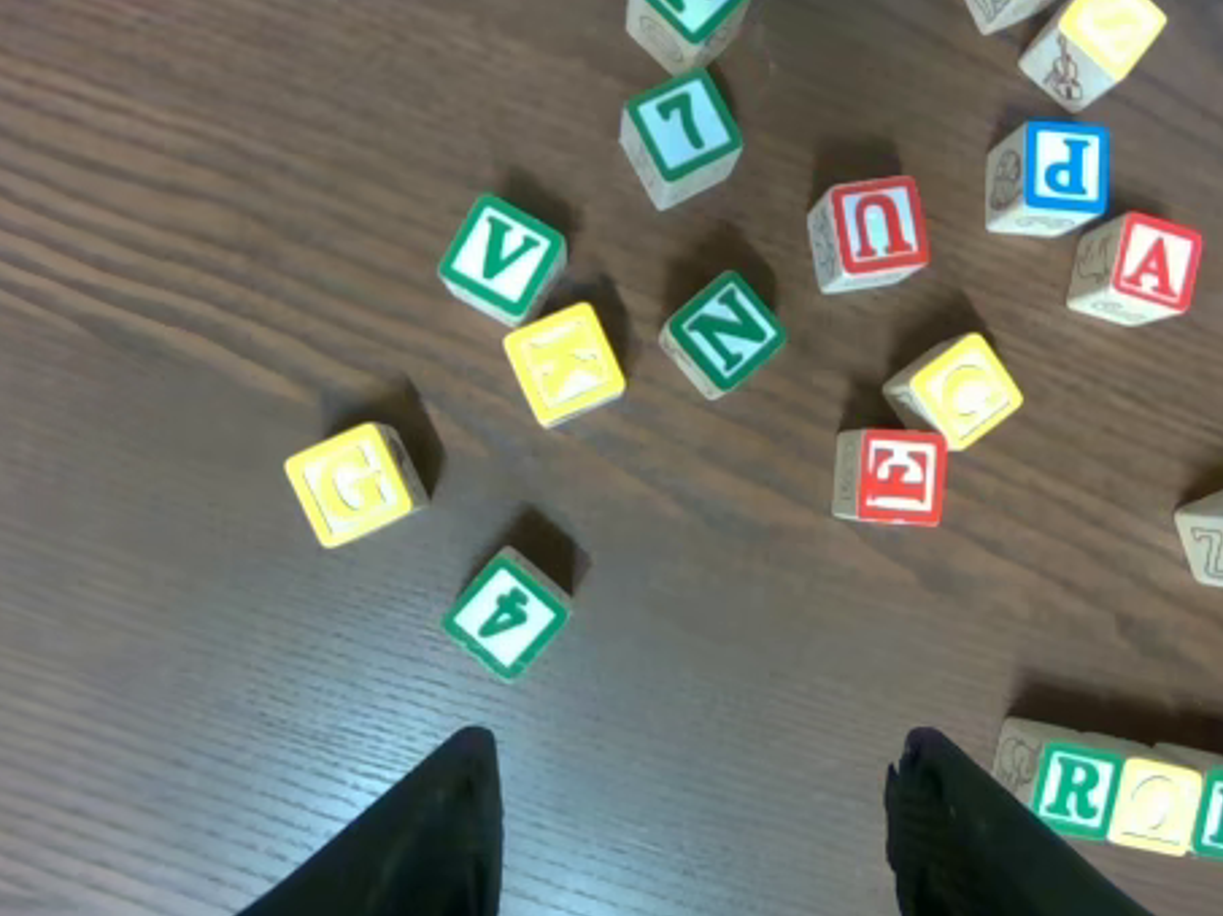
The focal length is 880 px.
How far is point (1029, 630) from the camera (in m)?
0.33
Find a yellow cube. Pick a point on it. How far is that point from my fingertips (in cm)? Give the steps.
Where the fingertips would meet: pixel (680, 779), depth ≈ 9.5 cm
Yellow cube: pixel (355, 482), depth ≈ 26.7 cm
Forward = object depth − fingertip depth = 26.7 − 9.5 = 17.2 cm
Right of the fingertips ≈ -10.1 cm
Down from the fingertips ≈ -2.9 cm
Total distance = √(forward² + right² + down²) = √(17.2² + (-10.1)² + (-2.9)²) = 20.2 cm
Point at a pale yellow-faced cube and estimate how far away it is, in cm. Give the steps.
Location: (560, 347)
Edges: (546, 320), (585, 412)
Span in the image = √((585 − 546)² + (412 − 320)²) = 100 px
Actual span ≈ 3.1 cm
Distance = focal length × actual span / span in the image = 880 × 3.1 / 100 = 27.3 cm
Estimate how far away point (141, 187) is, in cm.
28.9
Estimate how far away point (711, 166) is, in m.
0.28
